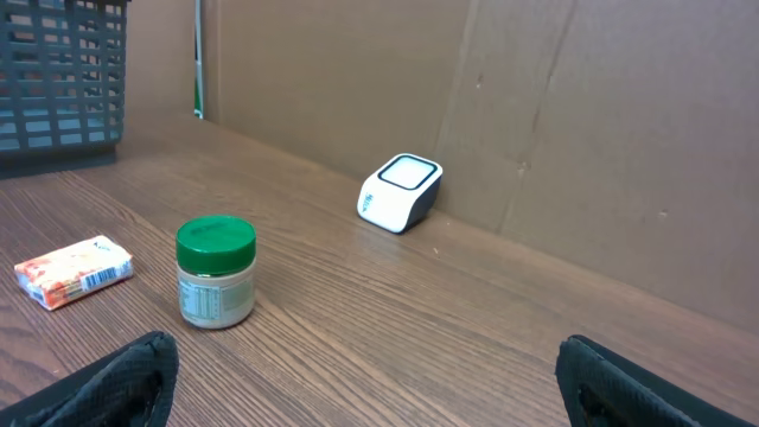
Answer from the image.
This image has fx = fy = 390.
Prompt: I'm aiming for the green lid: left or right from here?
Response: left

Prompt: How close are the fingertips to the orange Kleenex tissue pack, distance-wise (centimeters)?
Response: 37.9 cm

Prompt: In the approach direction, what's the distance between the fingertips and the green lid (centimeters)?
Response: 21.8 cm

